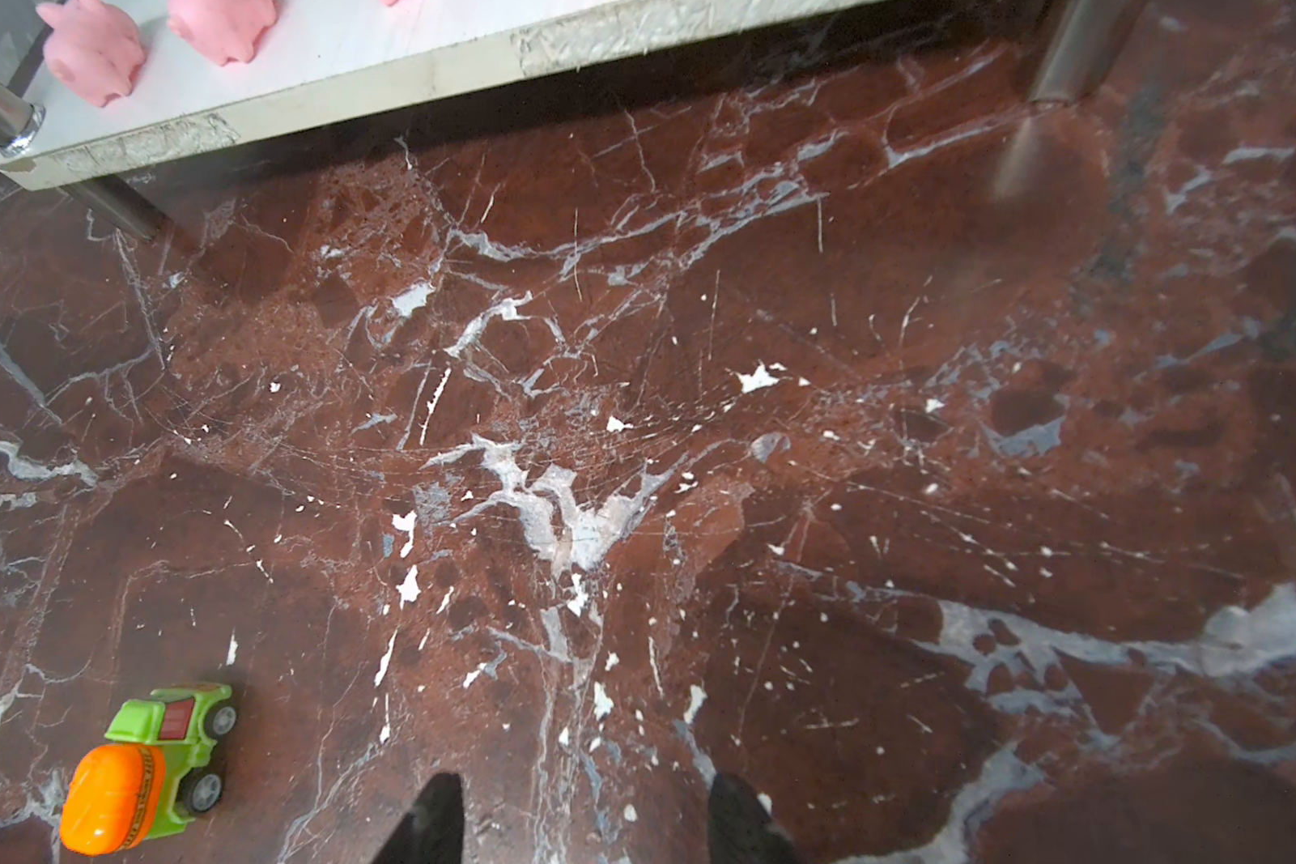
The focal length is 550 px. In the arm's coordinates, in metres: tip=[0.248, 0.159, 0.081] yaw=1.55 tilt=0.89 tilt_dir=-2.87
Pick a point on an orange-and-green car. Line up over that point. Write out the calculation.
Orange-and-green car: at (146, 770)
Where the gripper would land: (658, 764)
Offset right in the image ~ -0.165 m
Offset up in the image ~ -0.001 m
Image right, in the arm's axes = (cos(yaw), sin(yaw)) = (cos(1.55), sin(1.55)) = (0.021, 1.000)
Image up, in the arm's axes = (-sin(yaw), cos(yaw)) = (-1.000, 0.021)
Move = offset right * image right + offset up * image up = -0.165 * (0.021, 1.000) + (-0.001) * (-1.000, 0.021) = (-0.002, -0.165) m
Target = tip + move = (0.248, 0.159) + (-0.002, -0.165) = (0.246, -0.006) m
Distance to move = sqrt((-0.002)**2 + (-0.165)**2) = 0.165 m
Lined up already (within 0.02 m)? 0.165 >= 0.02, so no
